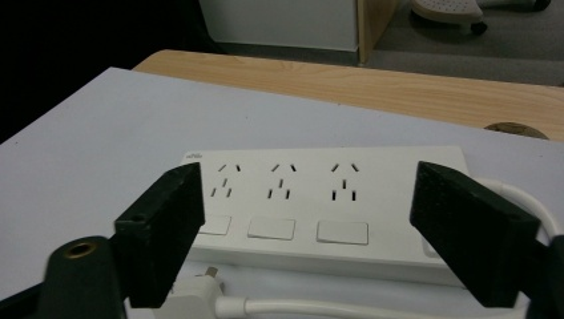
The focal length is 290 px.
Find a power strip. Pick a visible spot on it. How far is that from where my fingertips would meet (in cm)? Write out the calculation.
Where the fingertips would meet: at (304, 176), depth ≈ 11.2 cm
Power strip: at (319, 205), depth ≈ 18.6 cm
Forward = object depth - fingertip depth = 18.6 - 11.2 = 7.4 cm
Right of the fingertips ≈ 1.6 cm
Down from the fingertips ≈ 2.3 cm
Total distance = sqrt(forward^2 + right^2 + down^2) = sqrt(7.4^2 + 1.6^2 + 2.3^2) = 7.9 cm
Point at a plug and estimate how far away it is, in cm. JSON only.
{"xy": [200, 291], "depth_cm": 15.5}
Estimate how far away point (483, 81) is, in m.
0.296
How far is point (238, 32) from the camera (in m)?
1.557
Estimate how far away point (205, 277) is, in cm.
16.3
